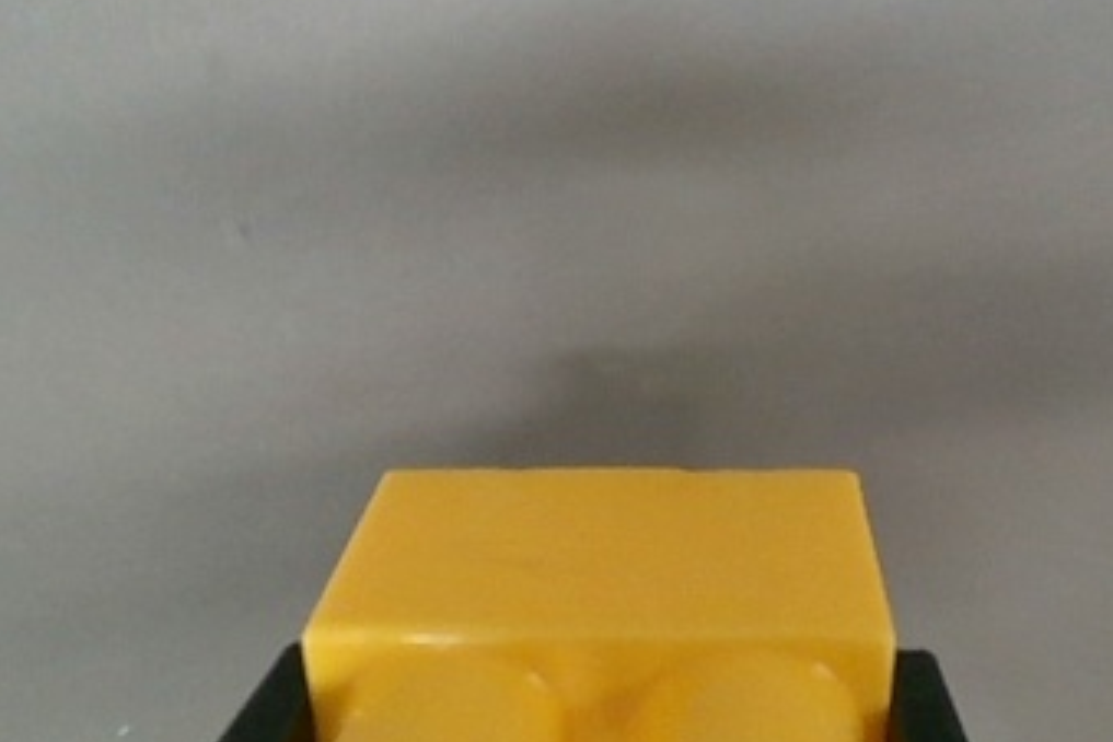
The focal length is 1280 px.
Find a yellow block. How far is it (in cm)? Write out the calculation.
Position in the image: (625, 668)
Opposite edges: (316, 722), (881, 722)
Size in the image = 881 - 316 = 565 px
Physical size: about 6.0 cm
Depth = focal length * physical size / size in the image = 1280 * 6.0 / 565 = 13.6 cm
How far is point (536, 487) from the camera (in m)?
0.162
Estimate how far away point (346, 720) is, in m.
0.130
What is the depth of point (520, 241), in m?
0.237
